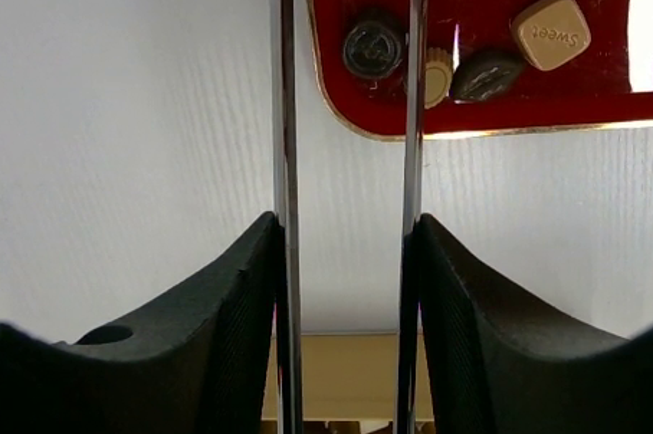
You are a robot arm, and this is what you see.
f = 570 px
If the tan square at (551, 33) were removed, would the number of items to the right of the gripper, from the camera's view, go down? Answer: Yes
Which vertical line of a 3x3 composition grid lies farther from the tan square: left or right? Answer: Left
